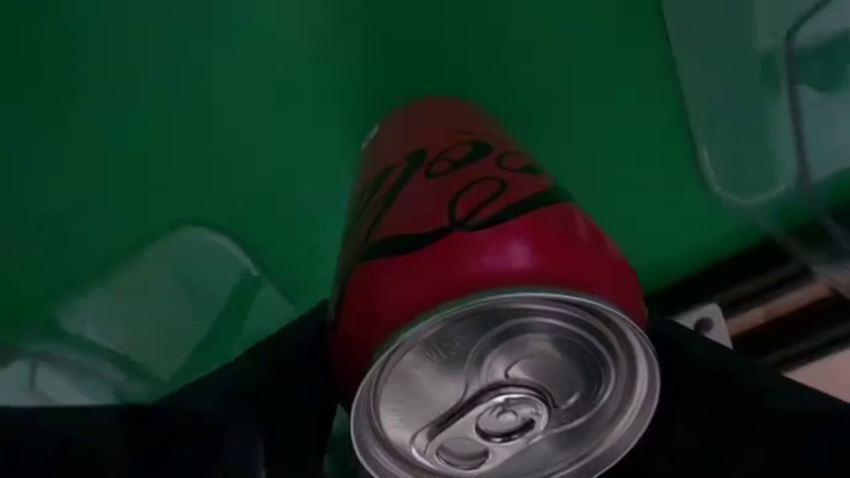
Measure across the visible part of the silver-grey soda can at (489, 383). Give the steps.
Real size ~ 5.2 cm
Opposite edges: (361, 383), (659, 383)
Size in the image = 659 - 361 = 298 px
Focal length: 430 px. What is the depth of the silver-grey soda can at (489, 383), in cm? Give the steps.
Depth = focal length * real size / size in the image = 430 * 5.2 / 298 = 7.5 cm
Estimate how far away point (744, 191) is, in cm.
20.8
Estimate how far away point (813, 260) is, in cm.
21.7
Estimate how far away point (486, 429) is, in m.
0.080
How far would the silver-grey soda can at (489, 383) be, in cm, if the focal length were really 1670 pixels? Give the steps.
Depth = focal length * real size / size in the image = 1670 * 5.2 / 298 = 29.1 cm
